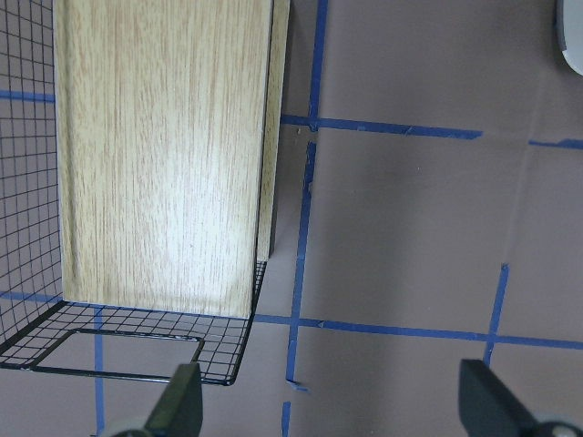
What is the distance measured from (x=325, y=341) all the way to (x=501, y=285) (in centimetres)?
22.0

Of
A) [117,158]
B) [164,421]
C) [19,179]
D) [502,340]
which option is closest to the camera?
[164,421]

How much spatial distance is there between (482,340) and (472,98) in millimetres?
288

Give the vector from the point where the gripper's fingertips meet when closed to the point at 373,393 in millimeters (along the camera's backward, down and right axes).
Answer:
(-373, 165, 88)

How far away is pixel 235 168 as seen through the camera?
34.4 centimetres

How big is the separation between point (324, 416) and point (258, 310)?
16.9 cm

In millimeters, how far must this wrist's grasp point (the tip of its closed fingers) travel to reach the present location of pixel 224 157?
216

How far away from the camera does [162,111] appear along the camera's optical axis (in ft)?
1.005

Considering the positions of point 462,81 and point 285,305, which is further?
point 285,305

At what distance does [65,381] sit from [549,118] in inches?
25.98

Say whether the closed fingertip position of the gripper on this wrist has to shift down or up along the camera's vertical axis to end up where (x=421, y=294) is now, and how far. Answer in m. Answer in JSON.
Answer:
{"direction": "down", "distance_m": 0.033}

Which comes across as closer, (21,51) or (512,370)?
(21,51)

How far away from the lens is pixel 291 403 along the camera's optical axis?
0.540 meters

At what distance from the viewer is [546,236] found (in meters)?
0.485

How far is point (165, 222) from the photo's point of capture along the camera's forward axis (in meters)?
0.330

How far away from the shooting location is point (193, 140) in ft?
1.048

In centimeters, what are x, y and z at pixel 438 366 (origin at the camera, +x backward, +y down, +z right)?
(-52.3, 18.5, 17.8)

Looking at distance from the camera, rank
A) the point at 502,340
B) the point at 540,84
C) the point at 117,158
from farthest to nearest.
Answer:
the point at 502,340
the point at 540,84
the point at 117,158

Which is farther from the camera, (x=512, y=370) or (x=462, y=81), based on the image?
(x=512, y=370)

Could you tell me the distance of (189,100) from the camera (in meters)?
0.309

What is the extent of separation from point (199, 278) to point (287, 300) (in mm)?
174

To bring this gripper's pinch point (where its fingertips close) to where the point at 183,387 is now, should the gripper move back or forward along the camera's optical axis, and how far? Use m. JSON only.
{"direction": "back", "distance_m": 0.031}

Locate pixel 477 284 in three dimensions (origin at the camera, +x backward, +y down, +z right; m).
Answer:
(-0.499, 0.079, 0.216)

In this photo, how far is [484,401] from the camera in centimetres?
12.5

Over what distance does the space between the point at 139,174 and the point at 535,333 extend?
485 mm

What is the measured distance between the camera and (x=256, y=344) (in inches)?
20.56

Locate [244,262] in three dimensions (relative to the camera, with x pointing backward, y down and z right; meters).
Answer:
(-0.373, 0.040, -0.045)
